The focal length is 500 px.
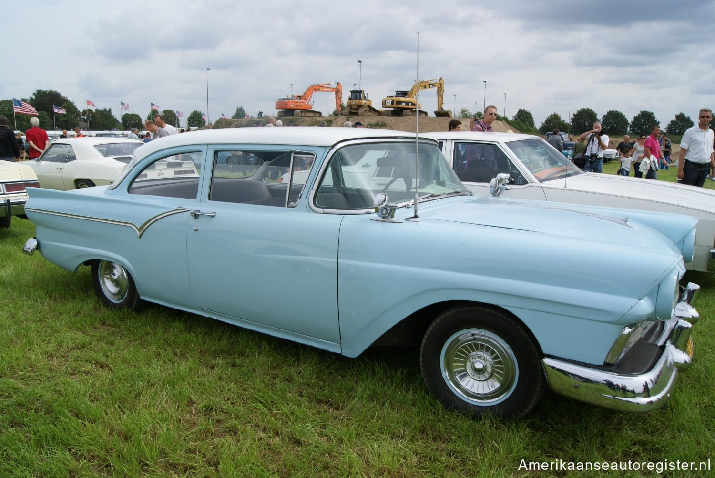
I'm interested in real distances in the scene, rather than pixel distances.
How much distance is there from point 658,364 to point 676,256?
1.65 ft

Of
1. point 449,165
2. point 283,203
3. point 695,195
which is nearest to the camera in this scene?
point 283,203

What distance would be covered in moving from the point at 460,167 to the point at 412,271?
11.0ft

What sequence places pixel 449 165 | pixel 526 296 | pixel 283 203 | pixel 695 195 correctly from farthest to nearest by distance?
pixel 695 195
pixel 449 165
pixel 283 203
pixel 526 296

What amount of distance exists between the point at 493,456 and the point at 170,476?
1473 mm

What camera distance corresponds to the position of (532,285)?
89.9 inches

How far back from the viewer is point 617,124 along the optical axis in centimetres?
7275

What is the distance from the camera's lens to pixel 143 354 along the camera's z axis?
3.37m

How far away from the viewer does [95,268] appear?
4215mm

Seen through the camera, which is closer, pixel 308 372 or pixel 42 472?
pixel 42 472

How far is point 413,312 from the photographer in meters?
2.62

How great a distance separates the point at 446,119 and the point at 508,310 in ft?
126

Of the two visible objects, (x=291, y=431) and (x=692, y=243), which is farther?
(x=692, y=243)

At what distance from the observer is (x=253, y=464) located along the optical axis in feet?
7.62

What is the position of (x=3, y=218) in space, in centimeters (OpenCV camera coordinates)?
(-528, -30, 748)

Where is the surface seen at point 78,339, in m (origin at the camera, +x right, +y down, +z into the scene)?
(-2.02, 0.73, 3.64)

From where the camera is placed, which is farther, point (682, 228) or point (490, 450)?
point (682, 228)

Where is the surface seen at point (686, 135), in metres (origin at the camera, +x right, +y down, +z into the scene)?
(5.02, -1.58, 7.65)

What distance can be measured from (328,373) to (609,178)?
4.48 m

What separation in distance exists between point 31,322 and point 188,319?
1.21 meters

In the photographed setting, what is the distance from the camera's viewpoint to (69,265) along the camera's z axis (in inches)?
167

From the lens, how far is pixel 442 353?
2.62 meters

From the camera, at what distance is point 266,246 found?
120 inches
